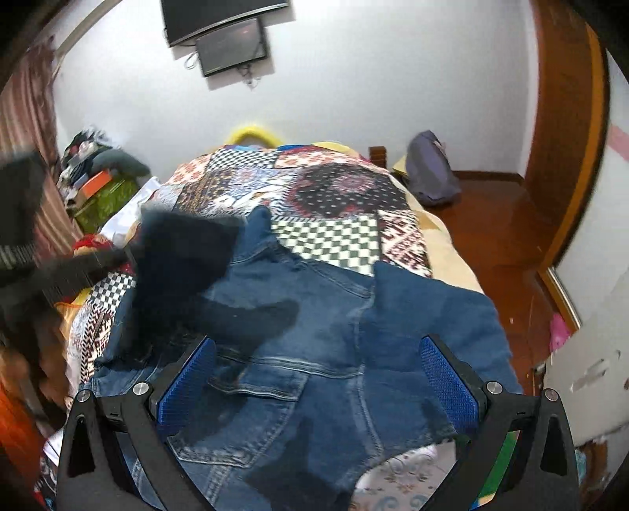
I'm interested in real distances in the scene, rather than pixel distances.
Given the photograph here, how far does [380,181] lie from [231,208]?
324mm

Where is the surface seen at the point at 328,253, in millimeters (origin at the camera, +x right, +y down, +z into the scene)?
(16, -17, 372)

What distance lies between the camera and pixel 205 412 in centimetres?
19.4

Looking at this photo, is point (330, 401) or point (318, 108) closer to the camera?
point (330, 401)

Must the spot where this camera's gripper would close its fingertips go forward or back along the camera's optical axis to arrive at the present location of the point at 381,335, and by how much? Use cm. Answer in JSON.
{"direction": "forward", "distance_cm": 8.7}

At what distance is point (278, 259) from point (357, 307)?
147 mm

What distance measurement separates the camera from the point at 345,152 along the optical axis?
2.377 feet

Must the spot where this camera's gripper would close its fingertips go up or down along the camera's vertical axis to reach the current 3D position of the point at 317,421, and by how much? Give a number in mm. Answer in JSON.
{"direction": "down", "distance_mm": 101}

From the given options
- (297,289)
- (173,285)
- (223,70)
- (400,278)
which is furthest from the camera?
(223,70)

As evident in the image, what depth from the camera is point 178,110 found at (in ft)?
3.755

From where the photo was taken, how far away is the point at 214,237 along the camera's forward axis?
0.613ft

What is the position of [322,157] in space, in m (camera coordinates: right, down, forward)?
(0.013, -0.310, 0.654)

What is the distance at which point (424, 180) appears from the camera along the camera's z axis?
4.171 ft

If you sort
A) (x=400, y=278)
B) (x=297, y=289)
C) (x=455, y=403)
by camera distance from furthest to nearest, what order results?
(x=297, y=289) > (x=400, y=278) > (x=455, y=403)

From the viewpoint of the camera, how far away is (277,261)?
0.363m

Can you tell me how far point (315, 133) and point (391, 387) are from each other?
1501 millimetres

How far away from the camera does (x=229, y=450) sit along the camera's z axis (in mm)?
143

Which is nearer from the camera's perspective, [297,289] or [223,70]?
[297,289]

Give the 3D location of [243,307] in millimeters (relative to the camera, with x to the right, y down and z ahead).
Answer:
(-101, 59, 317)

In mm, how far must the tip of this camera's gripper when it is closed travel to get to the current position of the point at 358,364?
115

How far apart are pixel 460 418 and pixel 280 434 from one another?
0.163 meters

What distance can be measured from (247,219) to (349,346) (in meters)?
0.263

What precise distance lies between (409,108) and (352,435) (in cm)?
162.8

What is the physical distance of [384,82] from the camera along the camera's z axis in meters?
1.100

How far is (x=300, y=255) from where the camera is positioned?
373mm

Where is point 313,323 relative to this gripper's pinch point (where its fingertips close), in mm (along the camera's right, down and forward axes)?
(-6, 34, 155)

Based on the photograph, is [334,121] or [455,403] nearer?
[455,403]
